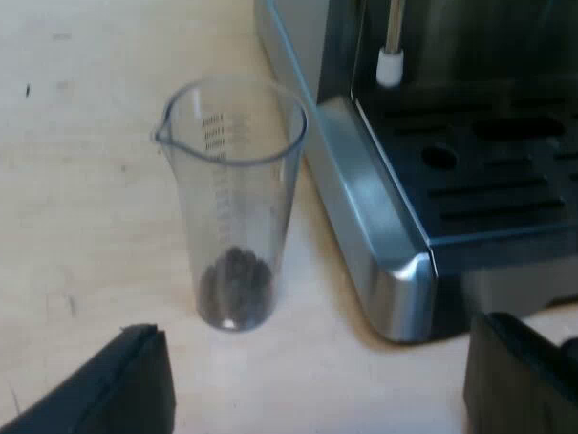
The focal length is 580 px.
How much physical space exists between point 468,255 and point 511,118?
0.367ft

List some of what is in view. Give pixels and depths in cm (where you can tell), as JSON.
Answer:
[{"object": "clear measuring glass", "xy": [232, 181]}, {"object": "white-tipped steam wand", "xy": [390, 66], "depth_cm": 28.8}, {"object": "espresso machine", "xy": [389, 228], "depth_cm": 26.7}]

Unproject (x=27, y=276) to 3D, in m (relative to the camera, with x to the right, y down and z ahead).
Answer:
(-0.134, 0.031, 0.301)

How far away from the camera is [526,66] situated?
34.5 centimetres

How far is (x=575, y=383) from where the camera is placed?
8.4 cm

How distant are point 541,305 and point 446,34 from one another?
5.89 inches

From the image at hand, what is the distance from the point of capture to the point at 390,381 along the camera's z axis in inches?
10.78

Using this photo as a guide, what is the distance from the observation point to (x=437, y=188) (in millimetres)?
284

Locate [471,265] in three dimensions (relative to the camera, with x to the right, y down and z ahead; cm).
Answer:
(8.1, 2.1, 25.5)

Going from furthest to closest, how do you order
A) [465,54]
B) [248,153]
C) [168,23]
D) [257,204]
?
[168,23], [465,54], [248,153], [257,204]

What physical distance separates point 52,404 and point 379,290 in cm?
19.2

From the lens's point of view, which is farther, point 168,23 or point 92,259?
point 168,23

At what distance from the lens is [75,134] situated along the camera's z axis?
377 millimetres

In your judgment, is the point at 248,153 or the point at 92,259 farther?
the point at 92,259

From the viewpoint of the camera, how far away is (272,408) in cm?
26.1

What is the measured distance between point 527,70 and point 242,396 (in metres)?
0.250

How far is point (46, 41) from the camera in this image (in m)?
0.445

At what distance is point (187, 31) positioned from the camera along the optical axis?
47.2 cm
